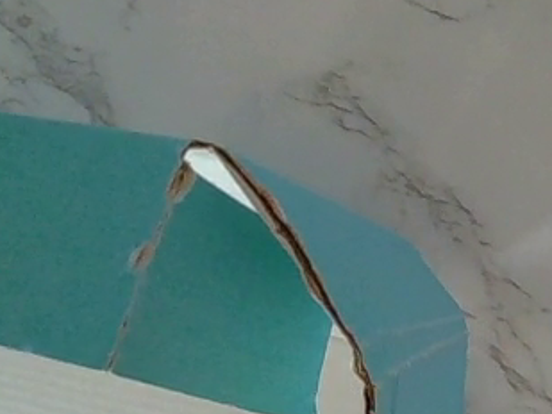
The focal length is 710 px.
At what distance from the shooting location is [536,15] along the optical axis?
0.20m

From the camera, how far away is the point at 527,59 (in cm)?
20.0

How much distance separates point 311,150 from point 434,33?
5.1cm

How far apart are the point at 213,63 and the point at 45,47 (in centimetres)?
6.2

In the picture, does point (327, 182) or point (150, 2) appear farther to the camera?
point (150, 2)

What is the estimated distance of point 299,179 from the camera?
22.2 cm

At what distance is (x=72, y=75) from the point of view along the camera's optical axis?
249 millimetres

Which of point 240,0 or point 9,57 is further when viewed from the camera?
point 9,57

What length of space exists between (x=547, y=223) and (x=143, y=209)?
15.2 centimetres

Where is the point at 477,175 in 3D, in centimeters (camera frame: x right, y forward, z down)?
(6.0, 20.4, -0.9)

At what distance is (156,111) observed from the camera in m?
0.24

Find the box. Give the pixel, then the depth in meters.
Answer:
[9, 238], 0.079 meters

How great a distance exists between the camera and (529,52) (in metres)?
0.20

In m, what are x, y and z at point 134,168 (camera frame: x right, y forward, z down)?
(-0.015, 0.080, -0.004)

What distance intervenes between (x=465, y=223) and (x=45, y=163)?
0.483 feet

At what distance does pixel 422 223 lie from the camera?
20.9cm

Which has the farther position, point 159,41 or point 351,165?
point 159,41

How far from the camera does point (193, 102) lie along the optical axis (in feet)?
0.77
